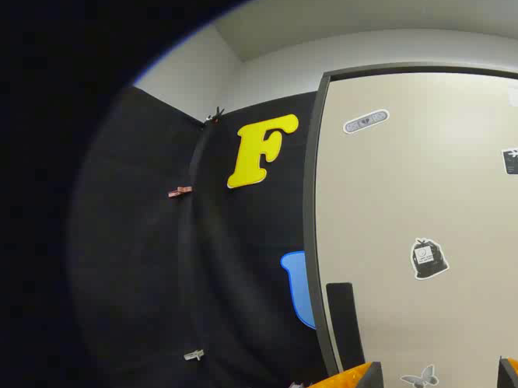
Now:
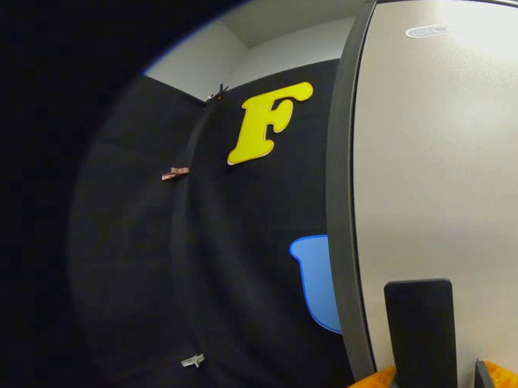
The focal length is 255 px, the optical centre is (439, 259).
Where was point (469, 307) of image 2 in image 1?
[370, 300]
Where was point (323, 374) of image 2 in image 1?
[307, 368]
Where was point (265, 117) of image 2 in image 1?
[258, 147]
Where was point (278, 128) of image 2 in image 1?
[269, 158]
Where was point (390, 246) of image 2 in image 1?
[331, 269]
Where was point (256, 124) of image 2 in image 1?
[250, 152]
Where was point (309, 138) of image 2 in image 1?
[295, 167]
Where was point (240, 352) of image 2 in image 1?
[237, 348]
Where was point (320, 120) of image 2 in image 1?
[305, 152]
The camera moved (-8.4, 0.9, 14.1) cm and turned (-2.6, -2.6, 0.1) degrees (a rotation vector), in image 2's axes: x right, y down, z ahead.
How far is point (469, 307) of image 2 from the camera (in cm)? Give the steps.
Match in image 1: (370, 300)
Lens distortion: too large to triangulate
Depth by eye ≈ 14.7 cm
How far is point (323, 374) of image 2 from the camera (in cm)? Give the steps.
Match in image 1: (307, 368)
Lens distortion: too large to triangulate
Depth by eye ≈ 60.9 cm
